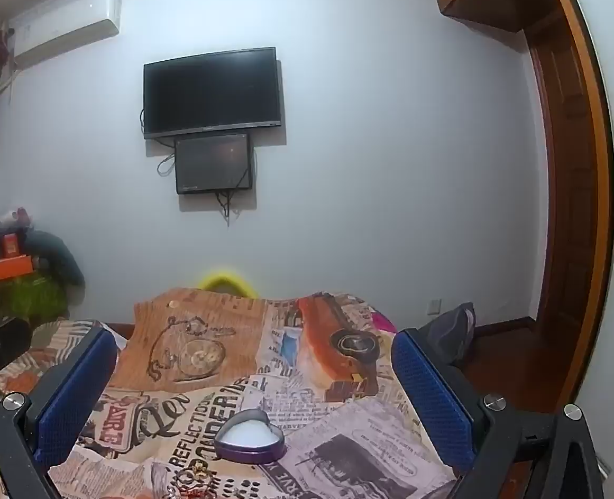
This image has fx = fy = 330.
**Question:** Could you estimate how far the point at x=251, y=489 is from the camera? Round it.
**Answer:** 1 ft

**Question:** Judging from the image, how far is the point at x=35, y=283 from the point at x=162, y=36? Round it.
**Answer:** 5 ft

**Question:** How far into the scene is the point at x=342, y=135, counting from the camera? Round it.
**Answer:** 5 ft

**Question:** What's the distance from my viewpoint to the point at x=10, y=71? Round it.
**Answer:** 4 ft

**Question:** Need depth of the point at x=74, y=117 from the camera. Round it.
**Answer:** 5 ft

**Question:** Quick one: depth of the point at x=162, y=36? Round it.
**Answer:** 5 ft

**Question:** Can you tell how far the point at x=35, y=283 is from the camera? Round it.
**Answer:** 4 ft

